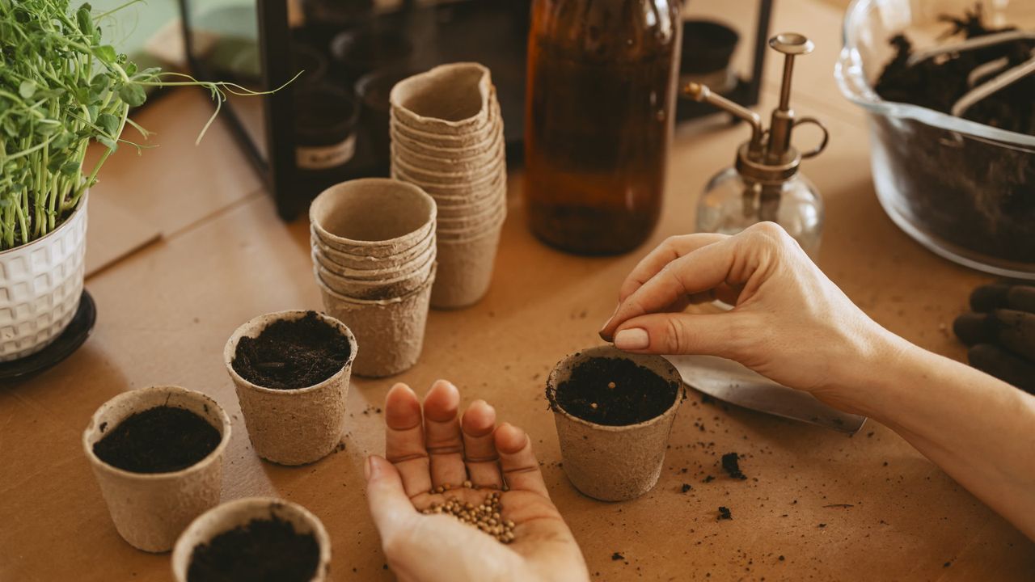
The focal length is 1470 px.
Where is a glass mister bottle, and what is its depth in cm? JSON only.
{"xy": [766, 166], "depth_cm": 86.9}
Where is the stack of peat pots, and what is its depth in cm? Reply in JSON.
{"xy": [454, 171], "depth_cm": 85.2}
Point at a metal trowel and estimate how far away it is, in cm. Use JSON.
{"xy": [758, 393], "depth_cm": 83.2}
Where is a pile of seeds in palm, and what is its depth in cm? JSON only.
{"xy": [476, 512], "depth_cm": 72.7}
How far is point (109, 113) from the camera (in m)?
0.744
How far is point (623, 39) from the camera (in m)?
0.877
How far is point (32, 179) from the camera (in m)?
0.752
